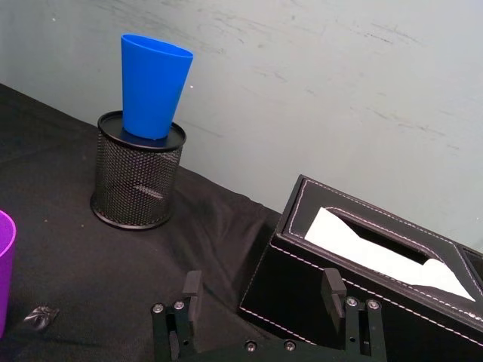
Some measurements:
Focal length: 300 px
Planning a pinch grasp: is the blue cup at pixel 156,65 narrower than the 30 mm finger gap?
No.
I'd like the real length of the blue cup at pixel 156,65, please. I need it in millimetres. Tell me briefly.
It comes to about 95 mm.
